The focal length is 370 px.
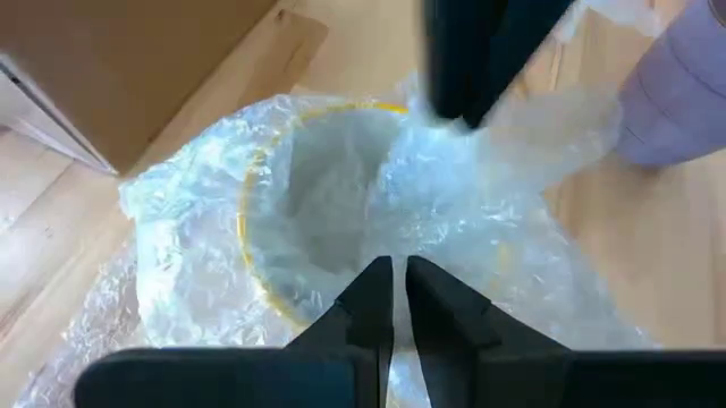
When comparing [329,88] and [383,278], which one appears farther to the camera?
[329,88]

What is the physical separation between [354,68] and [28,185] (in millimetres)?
227

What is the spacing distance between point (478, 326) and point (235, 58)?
0.919ft

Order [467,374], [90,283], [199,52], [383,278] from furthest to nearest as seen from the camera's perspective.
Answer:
[199,52] > [90,283] > [383,278] > [467,374]

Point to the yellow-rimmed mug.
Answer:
(297, 215)

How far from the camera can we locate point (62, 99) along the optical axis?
0.17 metres

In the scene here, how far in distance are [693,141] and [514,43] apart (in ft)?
0.81

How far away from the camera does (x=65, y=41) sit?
160mm

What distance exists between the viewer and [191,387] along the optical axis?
0.116 ft

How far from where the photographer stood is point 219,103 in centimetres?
25.9

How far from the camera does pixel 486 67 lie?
0.07 meters

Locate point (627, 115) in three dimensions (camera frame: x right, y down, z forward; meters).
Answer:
(0.192, -0.068, 0.267)

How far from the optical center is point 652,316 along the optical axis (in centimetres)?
23.5

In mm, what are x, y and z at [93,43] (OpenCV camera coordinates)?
(-129, -78, 172)

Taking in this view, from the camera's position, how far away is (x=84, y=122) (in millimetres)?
186

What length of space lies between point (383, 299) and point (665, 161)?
29.1cm

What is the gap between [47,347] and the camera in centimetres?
18.3
